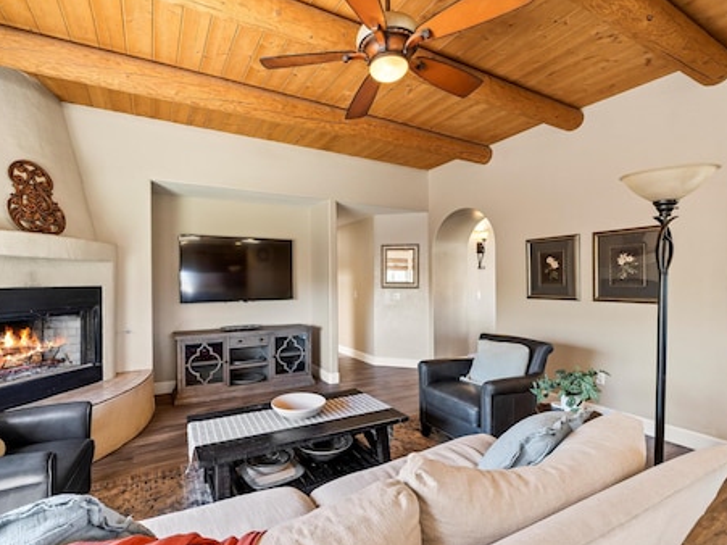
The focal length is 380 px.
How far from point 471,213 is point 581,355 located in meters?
2.17

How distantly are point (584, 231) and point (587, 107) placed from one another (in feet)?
3.72

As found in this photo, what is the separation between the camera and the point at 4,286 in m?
2.53

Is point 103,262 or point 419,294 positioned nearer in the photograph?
point 103,262

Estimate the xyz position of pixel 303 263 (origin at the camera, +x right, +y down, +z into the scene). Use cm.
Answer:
(-83, -13, 511)

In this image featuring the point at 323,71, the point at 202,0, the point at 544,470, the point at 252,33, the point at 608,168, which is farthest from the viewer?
the point at 608,168

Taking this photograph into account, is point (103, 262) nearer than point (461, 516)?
No

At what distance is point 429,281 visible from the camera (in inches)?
211

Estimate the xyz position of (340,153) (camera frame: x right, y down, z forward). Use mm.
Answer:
(-298, -1469, 4661)

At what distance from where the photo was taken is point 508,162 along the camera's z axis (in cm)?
435

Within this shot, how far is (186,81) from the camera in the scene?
274cm

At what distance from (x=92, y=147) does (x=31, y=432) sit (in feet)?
8.41

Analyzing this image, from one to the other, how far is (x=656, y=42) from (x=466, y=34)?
107 centimetres

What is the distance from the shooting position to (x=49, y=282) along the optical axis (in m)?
2.83

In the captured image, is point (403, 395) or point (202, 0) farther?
point (403, 395)

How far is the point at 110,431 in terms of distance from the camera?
2719 millimetres

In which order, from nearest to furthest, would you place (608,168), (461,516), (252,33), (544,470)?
(461,516)
(544,470)
(252,33)
(608,168)

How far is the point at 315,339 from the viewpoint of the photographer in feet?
16.3

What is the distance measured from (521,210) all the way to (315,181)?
7.64ft

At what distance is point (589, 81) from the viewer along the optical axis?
3129mm

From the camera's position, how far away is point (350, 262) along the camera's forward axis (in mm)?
6363

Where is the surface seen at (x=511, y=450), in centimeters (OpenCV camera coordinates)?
(55, 67, 149)

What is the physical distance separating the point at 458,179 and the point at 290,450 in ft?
12.8
